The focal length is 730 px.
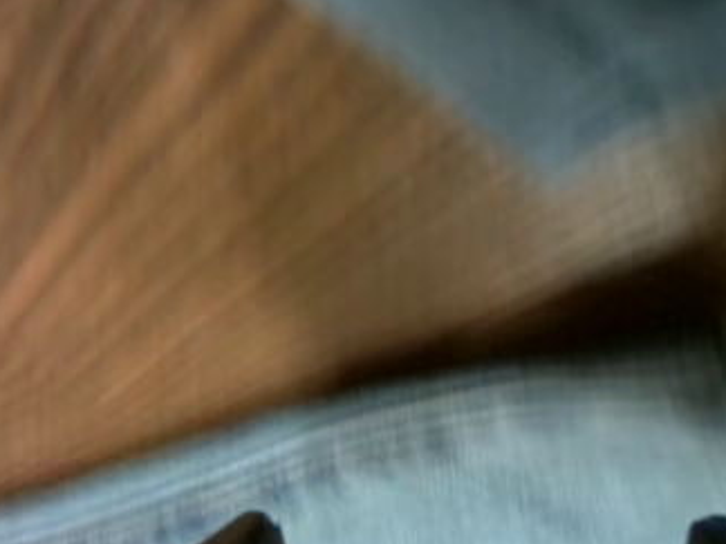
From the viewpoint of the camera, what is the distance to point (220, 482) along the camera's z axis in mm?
149

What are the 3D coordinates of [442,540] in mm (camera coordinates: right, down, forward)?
(16, 52, 140)

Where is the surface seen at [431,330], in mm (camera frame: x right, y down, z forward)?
(10, 9, 107)

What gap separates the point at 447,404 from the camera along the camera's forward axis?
11.8 cm

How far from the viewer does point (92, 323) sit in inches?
4.85

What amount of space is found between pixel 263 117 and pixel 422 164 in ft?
0.06

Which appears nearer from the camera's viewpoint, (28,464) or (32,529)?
(28,464)

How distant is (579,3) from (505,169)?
0.85 inches

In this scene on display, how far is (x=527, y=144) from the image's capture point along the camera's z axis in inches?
3.16

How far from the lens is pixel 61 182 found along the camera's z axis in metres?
0.10

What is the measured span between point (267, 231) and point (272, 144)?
0.01 m

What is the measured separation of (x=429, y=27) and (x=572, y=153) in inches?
0.83

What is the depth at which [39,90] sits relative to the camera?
0.301ft

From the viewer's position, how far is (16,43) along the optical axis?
87 mm

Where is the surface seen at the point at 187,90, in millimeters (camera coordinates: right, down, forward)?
(-19, -20, 87)

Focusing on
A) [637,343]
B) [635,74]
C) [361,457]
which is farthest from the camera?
[361,457]

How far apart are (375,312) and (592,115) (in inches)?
1.76

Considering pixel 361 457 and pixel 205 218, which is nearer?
pixel 205 218

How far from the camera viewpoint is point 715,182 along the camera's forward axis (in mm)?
77

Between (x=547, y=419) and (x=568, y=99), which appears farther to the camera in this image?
(x=547, y=419)

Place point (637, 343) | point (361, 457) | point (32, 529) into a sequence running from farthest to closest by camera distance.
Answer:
point (32, 529)
point (361, 457)
point (637, 343)

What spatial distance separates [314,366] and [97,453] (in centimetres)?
6.2

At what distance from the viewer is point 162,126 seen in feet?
0.30
